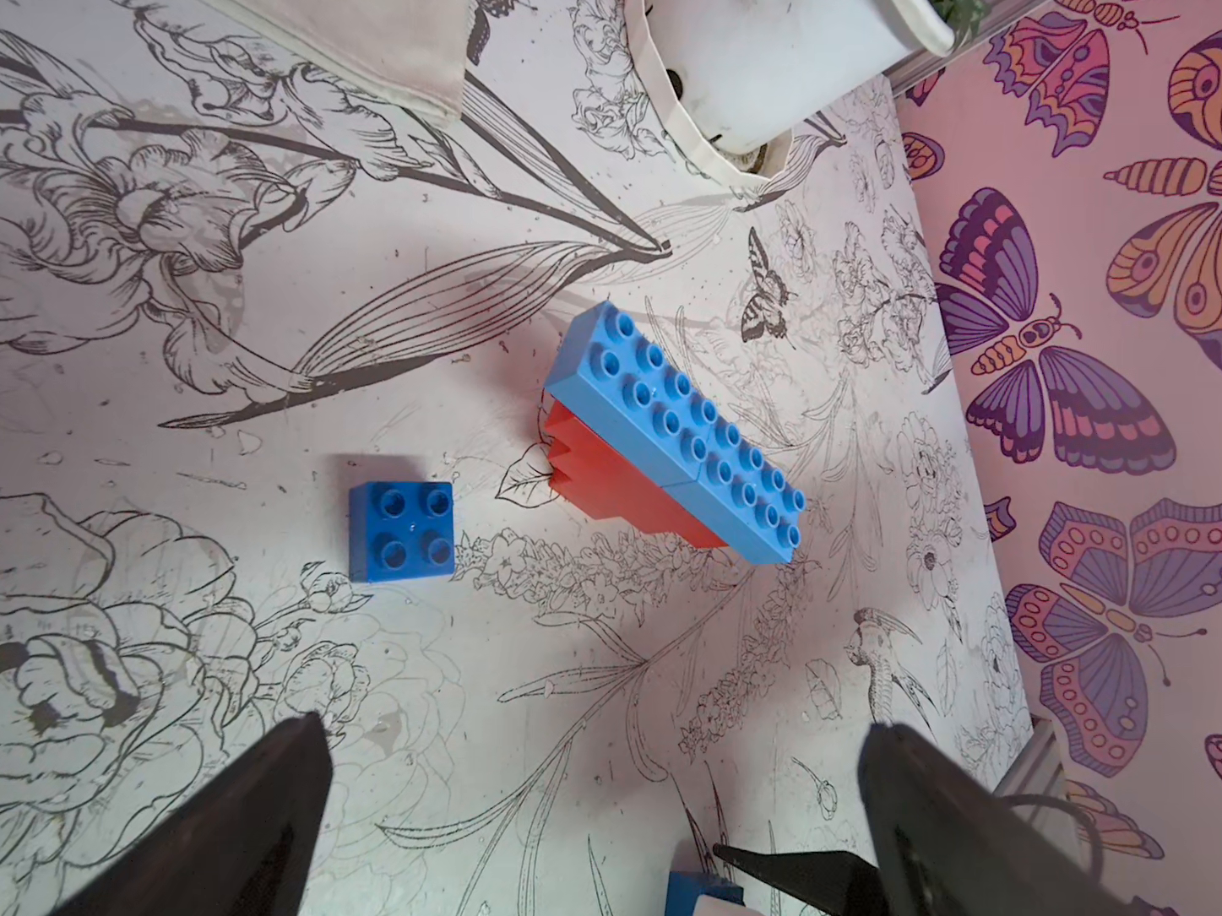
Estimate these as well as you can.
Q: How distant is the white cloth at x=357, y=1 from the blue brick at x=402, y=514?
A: About 20.5cm.
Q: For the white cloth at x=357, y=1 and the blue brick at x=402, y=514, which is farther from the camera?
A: The white cloth.
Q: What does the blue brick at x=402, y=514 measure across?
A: About 3.4cm.
